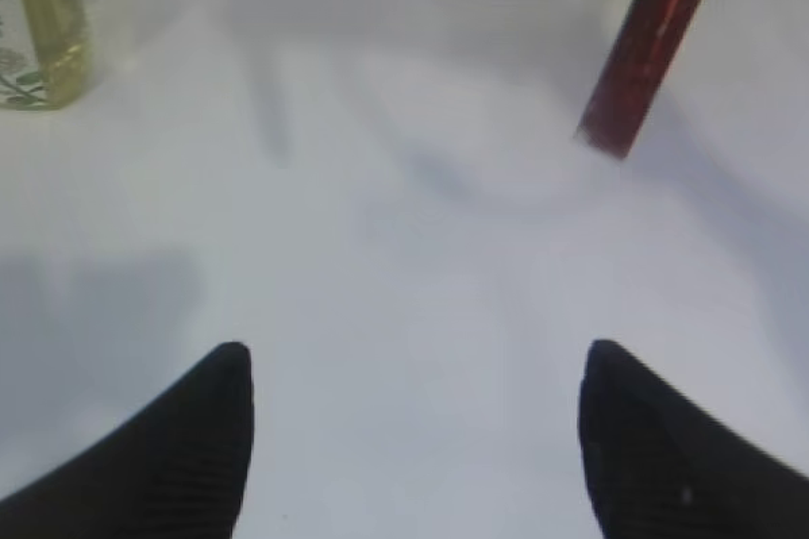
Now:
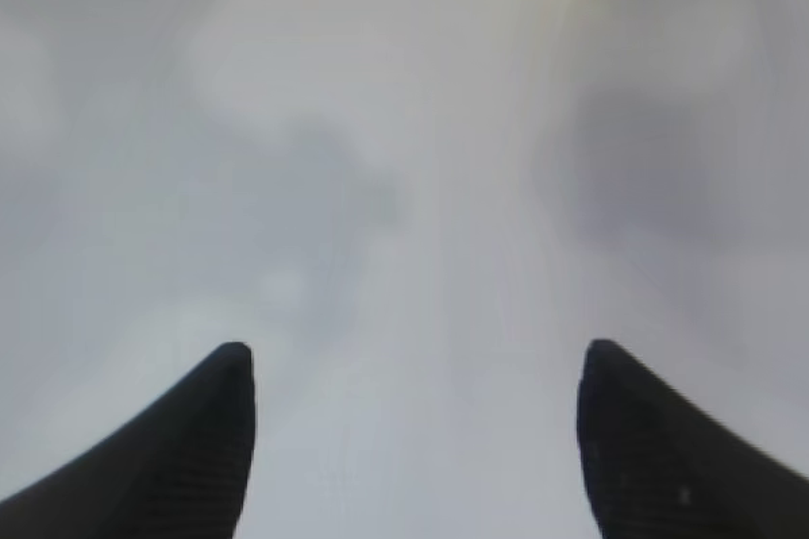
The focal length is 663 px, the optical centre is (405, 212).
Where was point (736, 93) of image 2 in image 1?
[223, 181]
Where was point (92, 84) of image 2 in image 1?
out of view
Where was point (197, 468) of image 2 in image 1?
on the gripper
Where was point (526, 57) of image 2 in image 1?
[2, 179]
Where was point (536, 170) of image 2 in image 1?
[29, 287]
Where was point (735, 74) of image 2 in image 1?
[219, 165]
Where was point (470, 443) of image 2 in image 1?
out of view
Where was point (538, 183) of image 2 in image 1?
[32, 299]
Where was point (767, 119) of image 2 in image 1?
[255, 198]
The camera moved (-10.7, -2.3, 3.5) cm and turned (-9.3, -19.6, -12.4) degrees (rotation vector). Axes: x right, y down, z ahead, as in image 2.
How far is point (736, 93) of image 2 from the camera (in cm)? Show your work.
Same point in image 1: (223, 181)
Lens distortion: small
Corrected for the turn = (223, 181) rotated by (9.3, 19.6, 12.4) degrees = (474, 60)
Parallax in x = 474 − 736 = -262 px
Pixels from centre = 474 − 405 = 69 px
Depth = (focal length × move right − pixels from centre × move ahead) ÷ parallax = (663 × (-10.7) − 69 × 3.5) ÷ (-262) = (-7094.1 − 241.5) ÷ (-262) = -7335.6 ÷ (-262) = 28.0 cm
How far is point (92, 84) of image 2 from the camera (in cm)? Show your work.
Same point in image 1: out of view, so can't triangulate
Depth ≈ 27.6 cm
